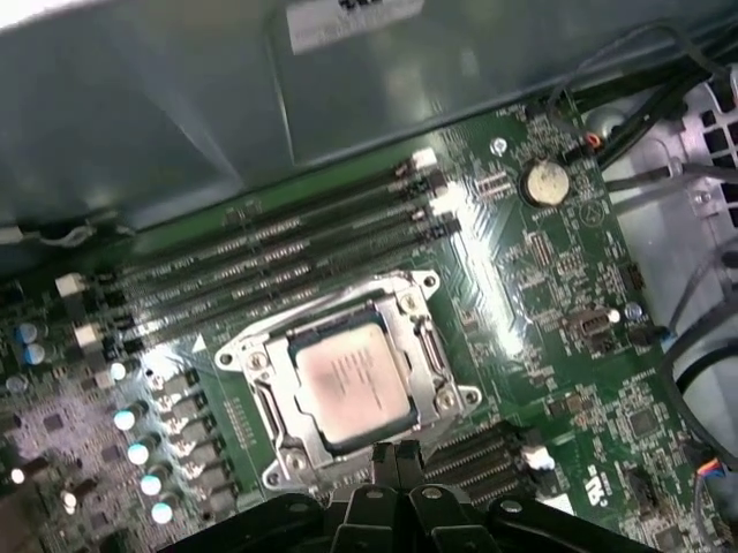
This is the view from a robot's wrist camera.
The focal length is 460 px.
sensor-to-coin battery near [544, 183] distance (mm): 205
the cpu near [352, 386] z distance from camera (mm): 193
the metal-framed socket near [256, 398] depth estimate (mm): 192
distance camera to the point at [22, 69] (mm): 75
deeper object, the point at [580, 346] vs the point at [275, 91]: point at [580, 346]
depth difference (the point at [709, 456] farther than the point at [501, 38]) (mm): 77
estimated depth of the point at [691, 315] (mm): 231
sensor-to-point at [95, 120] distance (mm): 99
